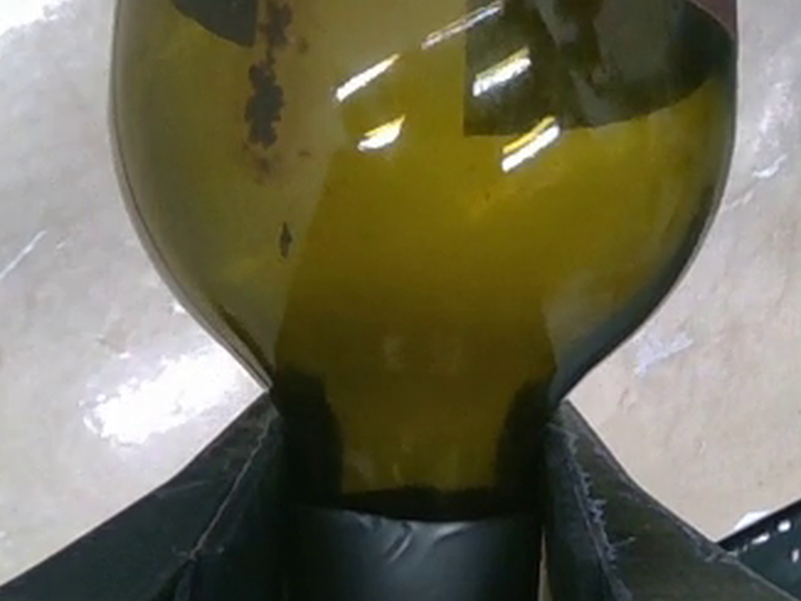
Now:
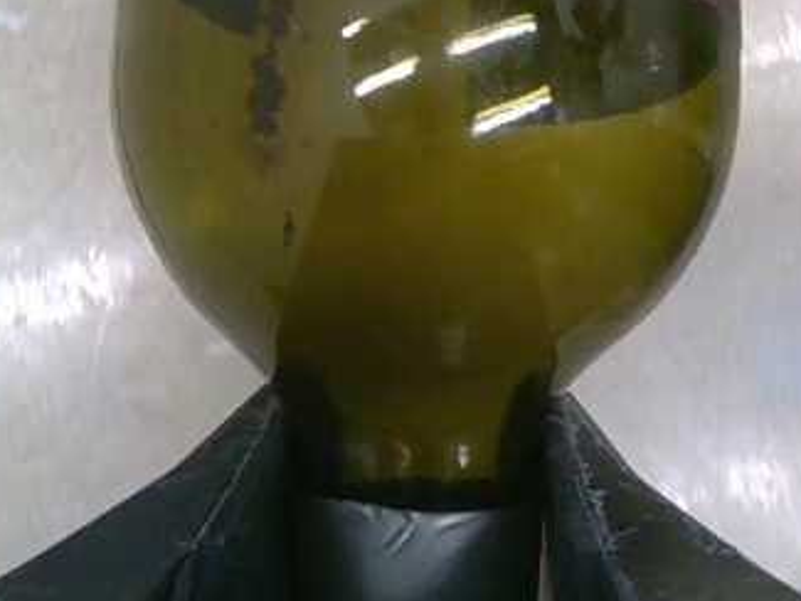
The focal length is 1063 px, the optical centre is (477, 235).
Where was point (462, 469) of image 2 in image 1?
moved
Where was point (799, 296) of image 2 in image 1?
out of view
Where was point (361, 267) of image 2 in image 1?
moved
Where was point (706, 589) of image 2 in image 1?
on the gripper
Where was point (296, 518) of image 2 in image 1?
on the gripper
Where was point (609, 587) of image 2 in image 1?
on the gripper
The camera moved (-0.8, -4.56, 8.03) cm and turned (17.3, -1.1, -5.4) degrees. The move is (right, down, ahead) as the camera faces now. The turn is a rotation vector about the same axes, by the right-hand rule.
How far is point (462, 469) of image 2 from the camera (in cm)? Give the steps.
In image 1: it moved, so can't triangulate
Estimated depth ≈ 11.3 cm
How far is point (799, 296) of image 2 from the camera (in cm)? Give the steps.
In image 1: out of view, so can't triangulate
Estimated depth ≈ 21.9 cm
